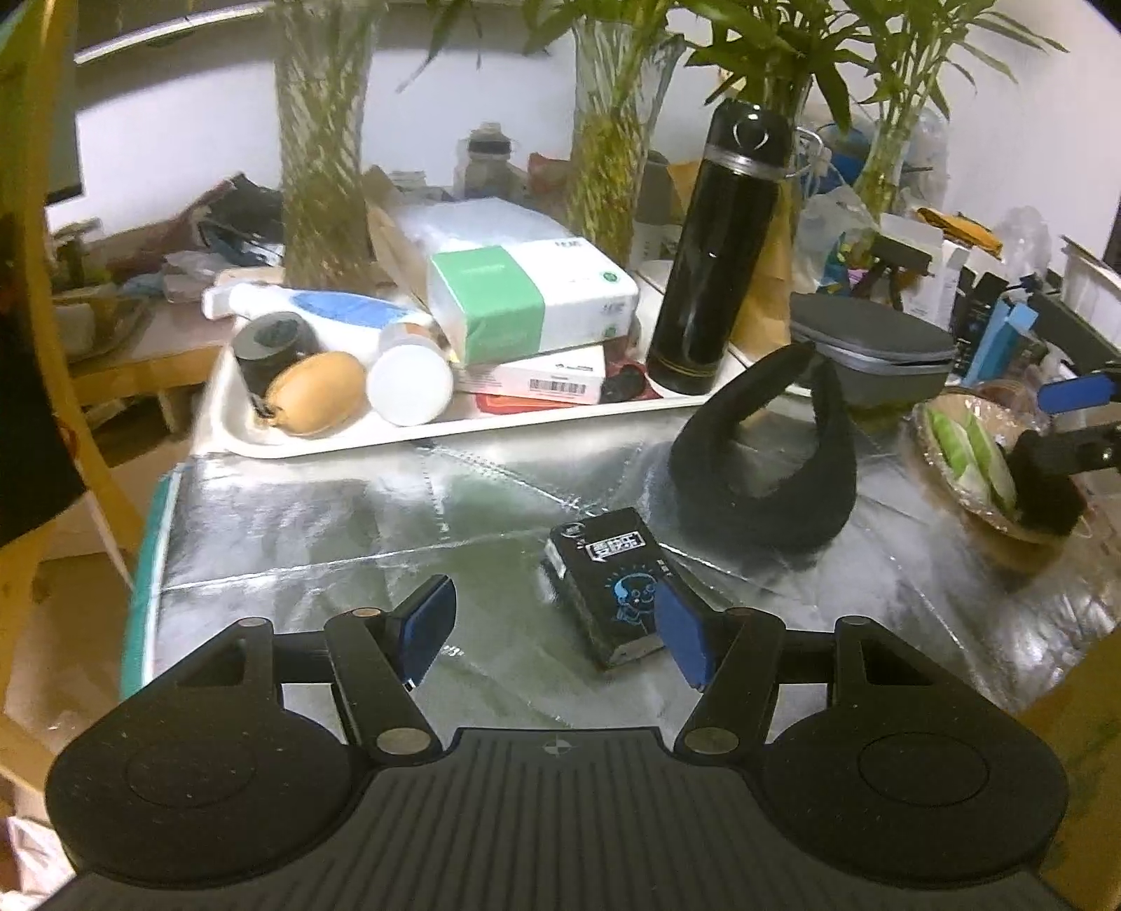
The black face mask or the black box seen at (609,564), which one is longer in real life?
black face mask
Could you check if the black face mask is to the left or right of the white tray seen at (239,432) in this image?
right
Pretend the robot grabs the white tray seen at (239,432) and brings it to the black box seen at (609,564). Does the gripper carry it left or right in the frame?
right
